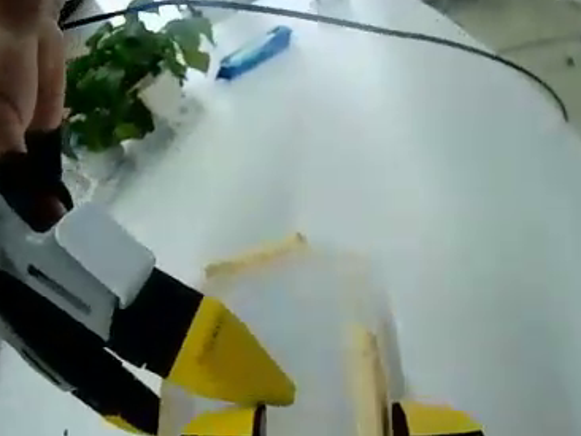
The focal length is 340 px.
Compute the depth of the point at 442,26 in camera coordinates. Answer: 41.0 cm.
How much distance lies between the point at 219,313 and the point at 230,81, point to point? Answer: 66.5 cm.
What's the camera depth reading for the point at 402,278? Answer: 21.3 cm.
